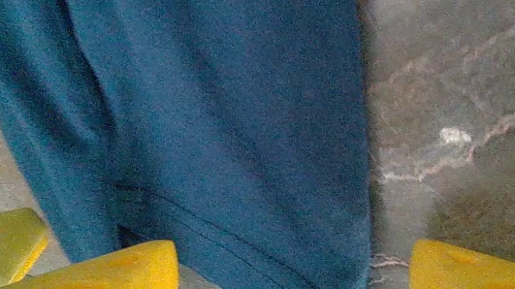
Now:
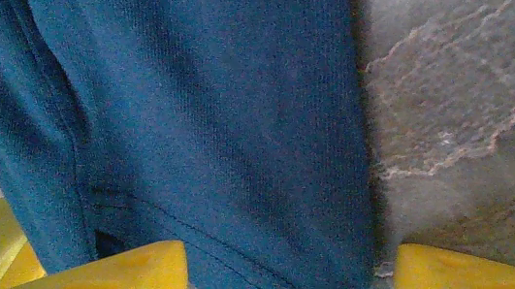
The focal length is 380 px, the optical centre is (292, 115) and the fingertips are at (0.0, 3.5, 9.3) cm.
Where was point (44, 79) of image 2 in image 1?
[80, 85]
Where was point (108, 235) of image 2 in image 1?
[125, 227]
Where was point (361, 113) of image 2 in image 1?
[364, 126]
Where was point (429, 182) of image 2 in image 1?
[418, 186]
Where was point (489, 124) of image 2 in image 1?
[467, 140]
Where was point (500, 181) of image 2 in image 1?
[475, 187]
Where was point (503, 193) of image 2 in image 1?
[477, 196]
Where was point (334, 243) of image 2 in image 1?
[338, 235]
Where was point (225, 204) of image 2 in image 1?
[237, 200]
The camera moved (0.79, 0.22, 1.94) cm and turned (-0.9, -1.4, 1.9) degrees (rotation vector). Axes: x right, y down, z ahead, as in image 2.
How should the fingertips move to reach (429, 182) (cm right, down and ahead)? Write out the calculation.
In image 1: (418, 186)
Lens distortion: small
Without the rotation = (418, 186) rotated by (0.9, 1.4, -1.9) degrees = (430, 176)
Disparity in y = 176 − 182 = -6 px, too small to triangulate
Estimated depth ≈ 8.9 cm
Right of the camera = (x − centre x) × depth ÷ focal length = (429 − 292) × 8.9 ÷ 380 = 3.2 cm
Down from the camera = (y − centre y) × depth ÷ focal length = (182 − 115) × 8.9 ÷ 380 = 1.6 cm
Offset = (right, down, depth) − fingertips = (3.2, 1.6, 8.9) − (0.0, 3.5, 9.3) = (3.2, -1.9, -0.4) cm
Between the fingers? no
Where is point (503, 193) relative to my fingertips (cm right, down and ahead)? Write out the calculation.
In image 1: (477, 196)
Lens distortion: small, but the point shifts too little to triangulate reliably
Estimated depth ≈ 8.1 cm
Right of the camera = (x − centre x) × depth ÷ focal length = (503 − 292) × 8.1 ÷ 380 = 4.5 cm
Down from the camera = (y − centre y) × depth ÷ focal length = (193 − 115) × 8.1 ÷ 380 = 1.7 cm
Offset = (right, down, depth) − fingertips = (4.5, 1.7, 8.1) − (0.0, 3.5, 9.3) = (4.5, -1.8, -1.2) cm
Between the fingers? no
